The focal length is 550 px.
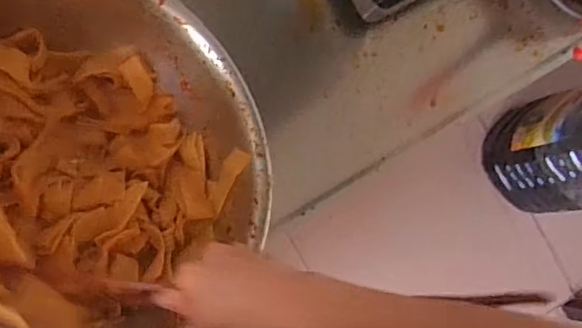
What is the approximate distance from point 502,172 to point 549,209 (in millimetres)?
143

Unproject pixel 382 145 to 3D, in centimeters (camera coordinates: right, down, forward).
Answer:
(11.8, -2.1, 81.7)

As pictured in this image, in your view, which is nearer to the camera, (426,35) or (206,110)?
(206,110)

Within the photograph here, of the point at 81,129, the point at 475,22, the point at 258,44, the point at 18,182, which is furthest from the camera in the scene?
the point at 475,22

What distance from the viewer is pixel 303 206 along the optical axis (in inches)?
30.67

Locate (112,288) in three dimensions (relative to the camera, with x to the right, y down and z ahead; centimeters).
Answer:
(-18.7, 13.0, 54.5)

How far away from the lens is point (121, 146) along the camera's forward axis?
646 mm

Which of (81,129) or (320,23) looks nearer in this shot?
(81,129)

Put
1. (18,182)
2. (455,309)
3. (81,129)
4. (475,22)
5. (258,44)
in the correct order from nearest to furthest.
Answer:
(455,309)
(18,182)
(81,129)
(258,44)
(475,22)

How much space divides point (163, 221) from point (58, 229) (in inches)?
4.81

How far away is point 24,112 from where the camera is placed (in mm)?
564

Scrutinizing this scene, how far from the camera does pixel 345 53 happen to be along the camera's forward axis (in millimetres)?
822

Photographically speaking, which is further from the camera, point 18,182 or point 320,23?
point 320,23

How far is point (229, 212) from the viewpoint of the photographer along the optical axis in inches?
24.32

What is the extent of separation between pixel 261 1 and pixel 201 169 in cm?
28.0

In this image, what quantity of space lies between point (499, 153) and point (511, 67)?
2.281ft

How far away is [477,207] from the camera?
171.3 cm

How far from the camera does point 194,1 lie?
77.7 cm

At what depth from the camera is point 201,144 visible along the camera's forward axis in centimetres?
66.4

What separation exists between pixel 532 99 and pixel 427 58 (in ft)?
2.80

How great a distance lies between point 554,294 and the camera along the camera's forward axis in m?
1.64

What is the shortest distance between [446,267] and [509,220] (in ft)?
0.90

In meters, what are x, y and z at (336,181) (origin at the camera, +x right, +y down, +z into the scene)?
(0.057, 0.028, 0.807)
